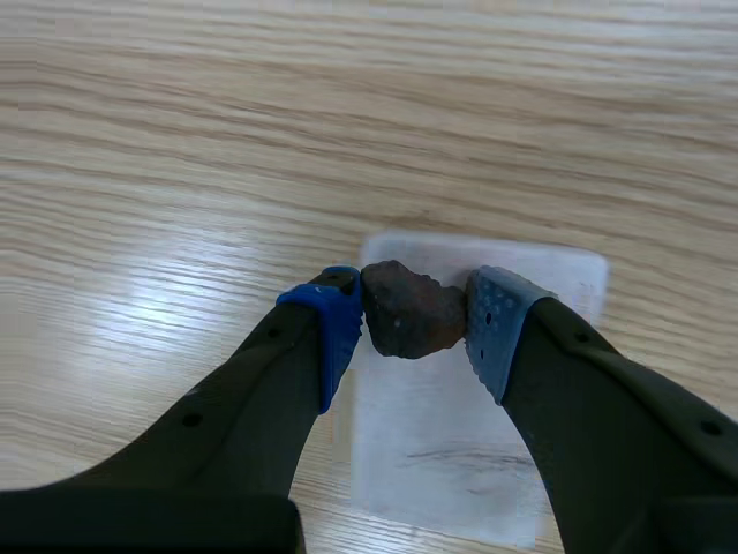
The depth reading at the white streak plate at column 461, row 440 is 13.1 cm.
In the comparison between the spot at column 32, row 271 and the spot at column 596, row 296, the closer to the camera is the spot at column 596, row 296.
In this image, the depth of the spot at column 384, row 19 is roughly 11.1 cm.
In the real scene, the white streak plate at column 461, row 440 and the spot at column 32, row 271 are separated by 16.5 cm, point to point.
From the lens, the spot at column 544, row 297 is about 11.0 cm away.
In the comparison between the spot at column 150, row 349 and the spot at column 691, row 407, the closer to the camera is the spot at column 691, row 407.
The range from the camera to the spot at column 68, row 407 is 19.0 cm.
